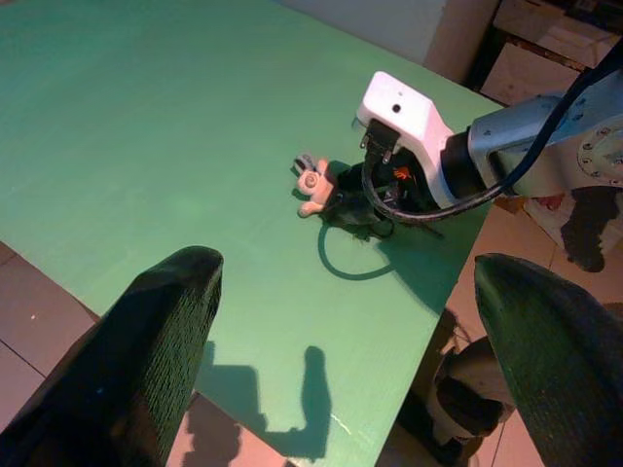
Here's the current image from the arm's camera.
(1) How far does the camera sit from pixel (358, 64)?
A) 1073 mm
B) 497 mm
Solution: B)
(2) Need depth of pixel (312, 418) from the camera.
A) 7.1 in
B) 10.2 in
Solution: B)
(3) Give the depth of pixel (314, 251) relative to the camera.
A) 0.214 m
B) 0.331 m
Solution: B)
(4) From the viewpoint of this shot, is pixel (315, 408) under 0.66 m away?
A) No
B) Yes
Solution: B)
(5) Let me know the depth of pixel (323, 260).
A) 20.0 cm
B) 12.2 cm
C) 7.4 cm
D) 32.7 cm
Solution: D)
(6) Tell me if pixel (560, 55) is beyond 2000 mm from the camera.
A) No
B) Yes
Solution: A)
